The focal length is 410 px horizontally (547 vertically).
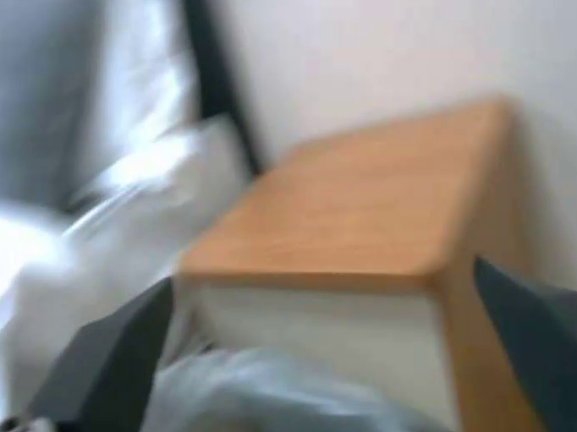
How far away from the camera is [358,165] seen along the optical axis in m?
0.59

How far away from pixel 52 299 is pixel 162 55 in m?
0.41

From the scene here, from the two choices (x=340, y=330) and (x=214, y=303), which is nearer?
(x=340, y=330)

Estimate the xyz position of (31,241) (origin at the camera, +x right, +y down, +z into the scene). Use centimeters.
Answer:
(-28.0, 2.1, 44.8)

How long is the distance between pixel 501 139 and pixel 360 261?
0.826 feet

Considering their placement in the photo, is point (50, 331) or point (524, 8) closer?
point (50, 331)

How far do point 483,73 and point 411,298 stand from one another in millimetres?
332

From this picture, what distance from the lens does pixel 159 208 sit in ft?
2.17

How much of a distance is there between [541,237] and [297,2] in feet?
1.56

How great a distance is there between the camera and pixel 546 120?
0.55 meters

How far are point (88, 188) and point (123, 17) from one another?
0.743ft

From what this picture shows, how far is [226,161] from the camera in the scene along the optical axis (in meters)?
0.80

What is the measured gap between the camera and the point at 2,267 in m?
0.38

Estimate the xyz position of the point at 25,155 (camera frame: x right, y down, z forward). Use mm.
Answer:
(-392, -68, 618)

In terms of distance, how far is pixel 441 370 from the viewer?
0.39 metres

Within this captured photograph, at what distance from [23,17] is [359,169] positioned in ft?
1.80

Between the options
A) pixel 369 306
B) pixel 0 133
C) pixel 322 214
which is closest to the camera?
pixel 369 306

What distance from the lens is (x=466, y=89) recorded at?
0.60m

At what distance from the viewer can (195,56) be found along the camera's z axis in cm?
78.4

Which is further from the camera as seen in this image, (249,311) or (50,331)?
(249,311)

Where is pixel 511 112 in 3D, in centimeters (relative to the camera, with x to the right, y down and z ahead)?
(30.1, -10.4, 55.6)

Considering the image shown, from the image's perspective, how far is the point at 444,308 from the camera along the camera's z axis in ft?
1.17

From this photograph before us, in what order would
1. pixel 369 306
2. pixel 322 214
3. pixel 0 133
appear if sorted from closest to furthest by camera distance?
pixel 369 306, pixel 322 214, pixel 0 133
